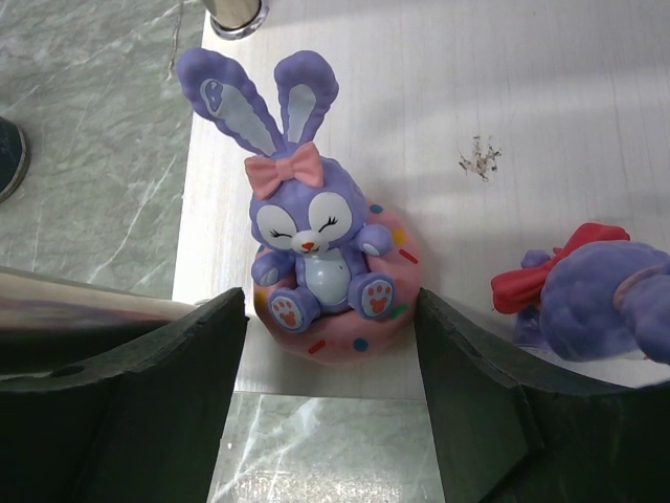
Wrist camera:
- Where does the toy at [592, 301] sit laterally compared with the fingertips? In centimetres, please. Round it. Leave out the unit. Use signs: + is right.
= 6
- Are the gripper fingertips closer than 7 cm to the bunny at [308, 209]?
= Yes.
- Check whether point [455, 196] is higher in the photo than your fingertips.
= Yes.
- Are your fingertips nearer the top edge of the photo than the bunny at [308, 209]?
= No.
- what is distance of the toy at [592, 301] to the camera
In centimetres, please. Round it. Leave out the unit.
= 9
